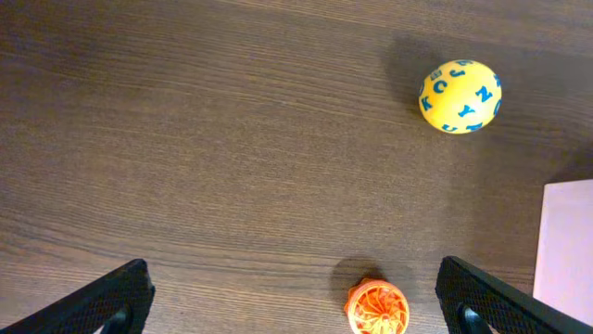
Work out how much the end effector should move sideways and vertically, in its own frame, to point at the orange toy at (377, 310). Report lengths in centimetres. The gripper should go 6.7 cm to the right and 14.3 cm down.
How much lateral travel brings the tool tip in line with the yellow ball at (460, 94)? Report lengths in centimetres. Approximately 13.4 cm to the right.
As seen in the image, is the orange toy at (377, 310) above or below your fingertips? The orange toy at (377, 310) appears below the fingertips in the image.
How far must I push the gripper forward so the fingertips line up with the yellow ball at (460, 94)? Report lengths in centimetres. Roughly 17.7 cm ahead of the tips.
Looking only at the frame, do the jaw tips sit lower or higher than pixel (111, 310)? In the frame, the jaw tips appear higher than pixel (111, 310).
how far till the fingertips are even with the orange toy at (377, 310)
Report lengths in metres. 0.100 m from the fingertips.
